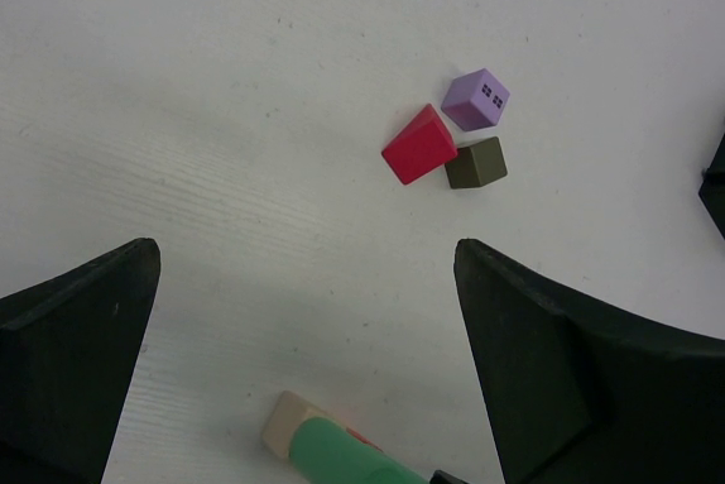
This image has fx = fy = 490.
- After turning the image a quarter turn counterclockwise, would the long green cylinder @ x=334, y=460 sit below or above the purple house block @ x=476, y=99?
= below
- Switching this landscape shot to portrait by rotating it 90 degrees to the right, is the long green cylinder @ x=334, y=460 above or below the purple house block @ x=476, y=99?
= above
- Compared with the long green cylinder @ x=334, y=460, does the red block @ x=423, y=147 have more room between it and the photo's top edge?
= no
